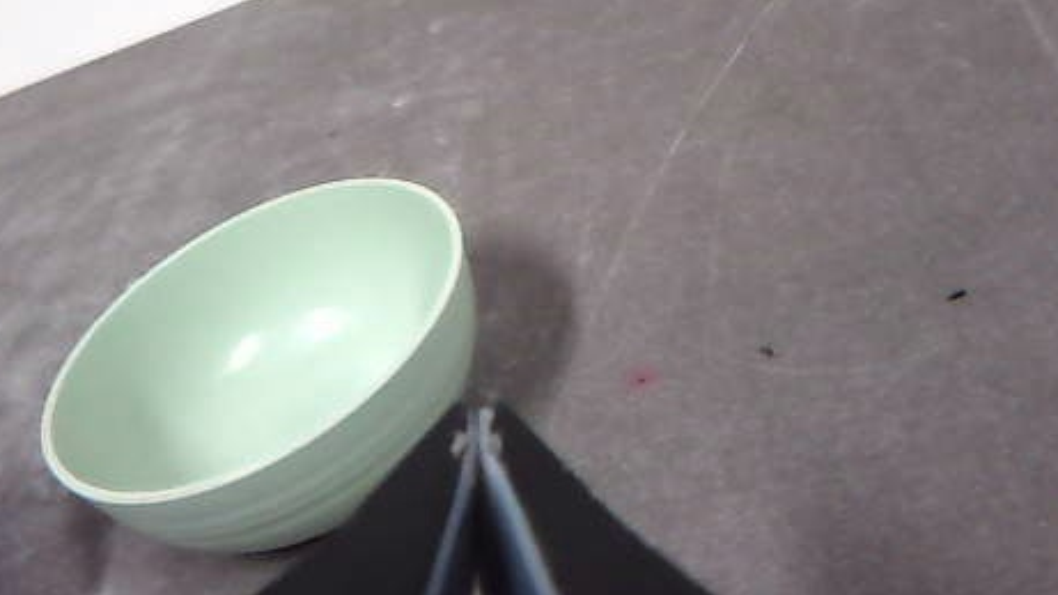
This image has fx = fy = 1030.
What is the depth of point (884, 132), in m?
0.357
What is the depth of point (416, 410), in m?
0.273
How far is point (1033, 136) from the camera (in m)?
0.327
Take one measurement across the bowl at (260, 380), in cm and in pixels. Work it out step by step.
Actual span: about 12.9 cm
Edges: (119, 520), (440, 198)
Span in the image = sqrt((440 - 119)^2 + (520 - 198)^2) = 455 px
